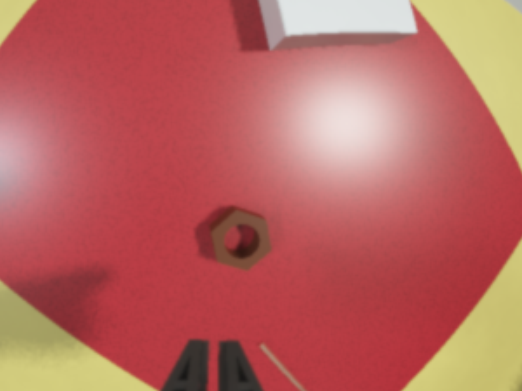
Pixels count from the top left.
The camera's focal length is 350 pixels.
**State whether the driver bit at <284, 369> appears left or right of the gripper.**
right

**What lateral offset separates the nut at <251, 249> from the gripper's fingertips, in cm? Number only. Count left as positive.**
-2.1

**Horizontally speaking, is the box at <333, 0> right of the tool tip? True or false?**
true

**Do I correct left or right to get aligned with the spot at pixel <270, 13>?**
right

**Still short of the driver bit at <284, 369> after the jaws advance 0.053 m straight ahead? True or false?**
true

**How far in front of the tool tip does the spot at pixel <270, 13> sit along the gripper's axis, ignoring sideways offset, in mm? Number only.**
113

